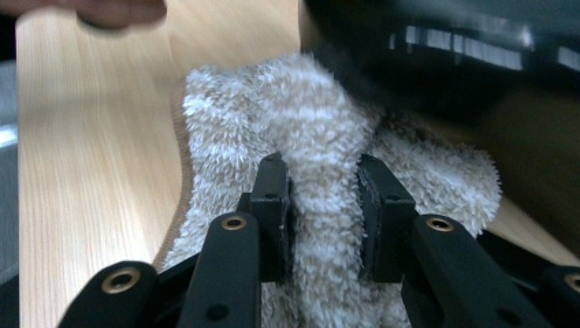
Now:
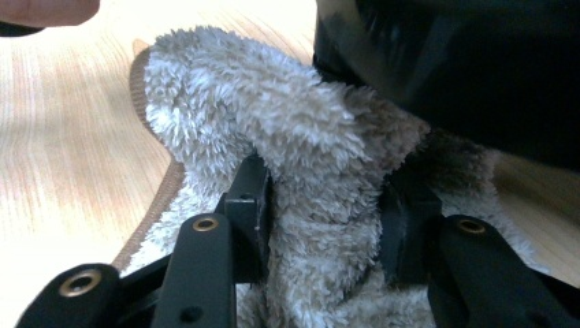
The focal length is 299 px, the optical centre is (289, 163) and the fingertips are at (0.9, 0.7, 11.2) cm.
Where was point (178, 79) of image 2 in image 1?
[212, 83]
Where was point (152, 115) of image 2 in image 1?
[188, 102]
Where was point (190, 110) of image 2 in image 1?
[220, 100]
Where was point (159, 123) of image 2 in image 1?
[193, 107]
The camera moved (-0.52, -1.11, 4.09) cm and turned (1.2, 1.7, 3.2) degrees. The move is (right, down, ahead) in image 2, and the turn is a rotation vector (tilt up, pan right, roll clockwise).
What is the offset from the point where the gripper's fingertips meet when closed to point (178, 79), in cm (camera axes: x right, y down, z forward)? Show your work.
Match in image 1: (212, 83)
Lens distortion: small
With the camera's turn undone = (212, 83) rotated by (-1.2, -1.7, -3.2) degrees = (199, 94)
Parallax in x = 199 - 178 = 21 px
Pixels from centre = 199 - 289 = -90 px
Depth = (focal length * move right - pixels from centre * move ahead) / parallax = (299 * (-0.52) - (-90) * 4.09) / 21 = (-155.48 - (-368.1)) / 21 = 212.62 / 21 = 10.1 cm
Right of the camera = (x - centre x) * depth / focal length = (178 - 289) * 10.1 / 299 = -3.7 cm
Down from the camera = (y - centre y) * depth / focal length = (79 - 163) * 10.1 / 299 = -2.8 cm
From the fingertips = (right, down, depth) - fingertips = (-3.7, -2.8, 10.1) - (0.9, 0.7, 11.2) = (-4.6, -3.5, -1.1) cm
Between the fingers? no
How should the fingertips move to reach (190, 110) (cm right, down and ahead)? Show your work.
Match in image 1: (220, 100)
Lens distortion: small
With the camera's turn undone = (220, 100) rotated by (-1.2, -1.7, -3.2) degrees = (208, 110)
Parallax in x = 208 - 190 = 18 px
Pixels from centre = 208 - 289 = -81 px
Depth = (focal length * move right - pixels from centre * move ahead) / parallax = (299 * (-0.52) - (-81) * 4.09) / 18 = (-155.48 - (-331.29)) / 18 = 175.81 / 18 = 9.8 cm
Right of the camera = (x - centre x) * depth / focal length = (190 - 289) * 9.8 / 299 = -3.2 cm
Down from the camera = (y - centre y) * depth / focal length = (110 - 163) * 9.8 / 299 = -1.7 cm
From the fingertips = (right, down, depth) - fingertips = (-3.2, -1.7, 9.8) - (0.9, 0.7, 11.2) = (-4.1, -2.4, -1.4) cm
Between the fingers? no
